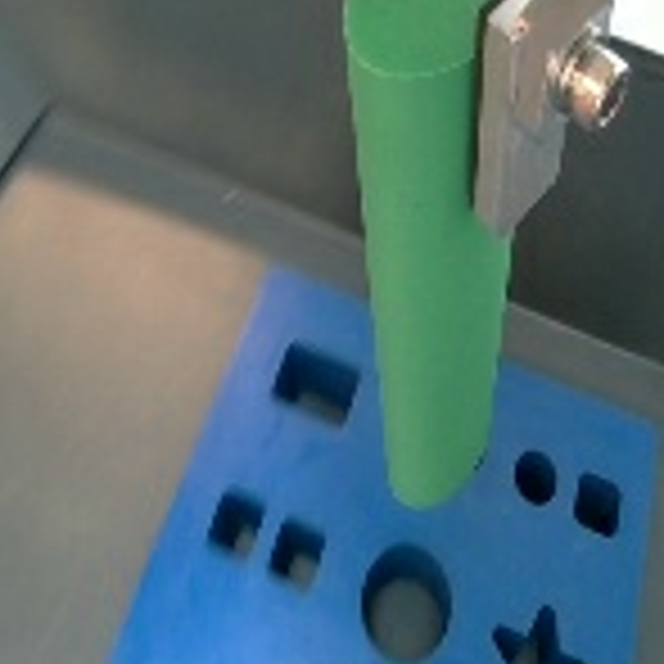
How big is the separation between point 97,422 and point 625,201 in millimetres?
326

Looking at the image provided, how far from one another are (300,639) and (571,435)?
0.518 ft

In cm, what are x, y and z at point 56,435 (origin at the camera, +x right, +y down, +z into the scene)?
(-16.0, 4.5, 44.0)

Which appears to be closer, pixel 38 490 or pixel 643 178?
pixel 643 178

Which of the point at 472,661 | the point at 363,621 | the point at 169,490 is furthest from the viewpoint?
the point at 169,490

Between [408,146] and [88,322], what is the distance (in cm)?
38.3

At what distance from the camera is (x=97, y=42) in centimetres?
48.2

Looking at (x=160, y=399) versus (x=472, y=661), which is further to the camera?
(x=160, y=399)

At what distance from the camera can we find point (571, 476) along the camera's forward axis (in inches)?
14.13

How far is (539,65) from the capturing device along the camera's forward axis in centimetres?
10.8

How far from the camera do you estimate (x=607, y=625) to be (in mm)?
331

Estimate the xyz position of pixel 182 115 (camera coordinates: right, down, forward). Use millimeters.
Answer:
(-100, -111, 485)

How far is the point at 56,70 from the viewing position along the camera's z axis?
1.677ft

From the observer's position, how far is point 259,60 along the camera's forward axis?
1.434ft

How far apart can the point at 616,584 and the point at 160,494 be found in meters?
0.252

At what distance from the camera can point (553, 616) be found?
0.338 meters

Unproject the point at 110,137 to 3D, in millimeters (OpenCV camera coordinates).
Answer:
(-158, -106, 523)

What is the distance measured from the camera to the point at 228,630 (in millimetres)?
344

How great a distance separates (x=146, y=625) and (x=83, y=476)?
0.108m

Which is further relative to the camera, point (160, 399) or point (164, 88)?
point (164, 88)

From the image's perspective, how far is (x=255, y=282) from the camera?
47.2 cm

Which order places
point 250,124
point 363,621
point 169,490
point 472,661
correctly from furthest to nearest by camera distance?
point 250,124, point 169,490, point 363,621, point 472,661

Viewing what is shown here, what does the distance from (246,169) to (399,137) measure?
1.235ft
